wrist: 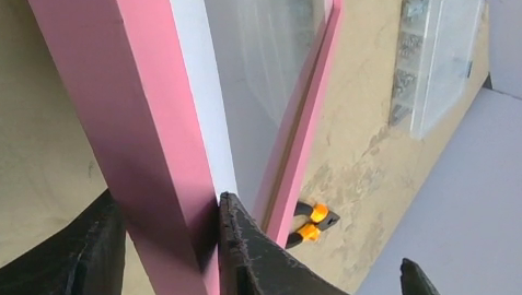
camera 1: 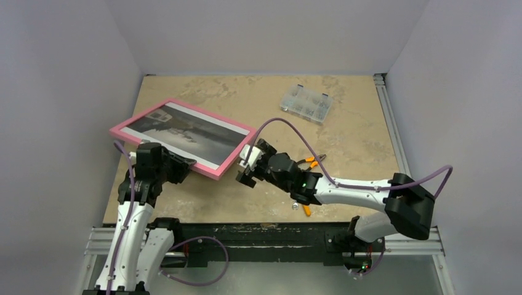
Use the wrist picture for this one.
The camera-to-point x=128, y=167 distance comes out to 11.3 centimeters.
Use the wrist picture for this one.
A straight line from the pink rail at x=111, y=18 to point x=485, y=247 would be 92.7 centimeters long.
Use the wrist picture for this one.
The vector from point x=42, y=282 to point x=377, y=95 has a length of 56.2 centimeters.
